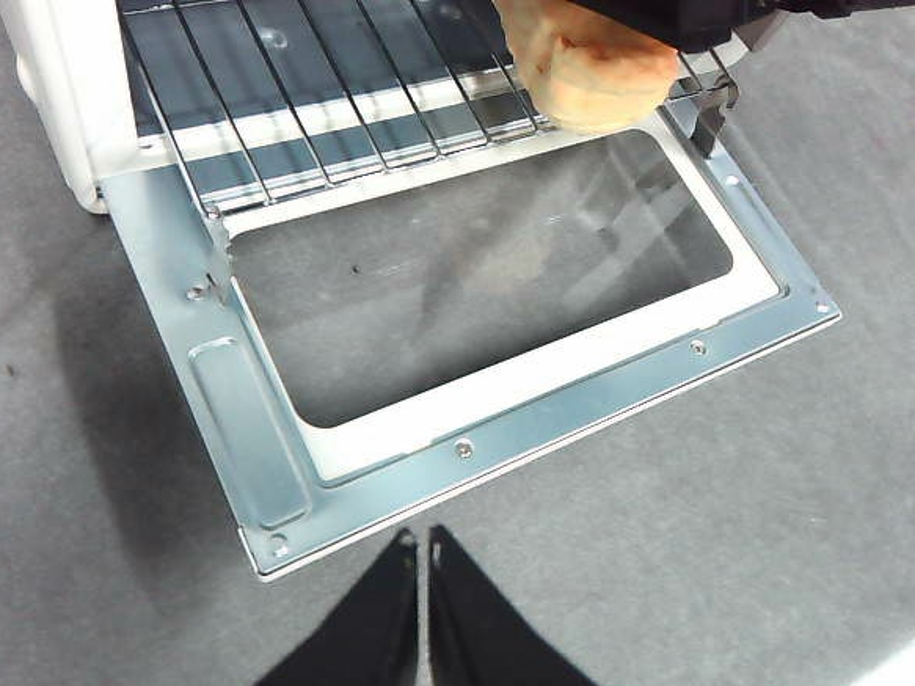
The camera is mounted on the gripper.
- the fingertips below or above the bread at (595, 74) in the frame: below
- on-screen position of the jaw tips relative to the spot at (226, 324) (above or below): below
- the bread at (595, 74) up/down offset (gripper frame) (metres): up: 0.08
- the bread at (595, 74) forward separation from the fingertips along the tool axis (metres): 0.17
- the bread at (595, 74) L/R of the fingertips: right
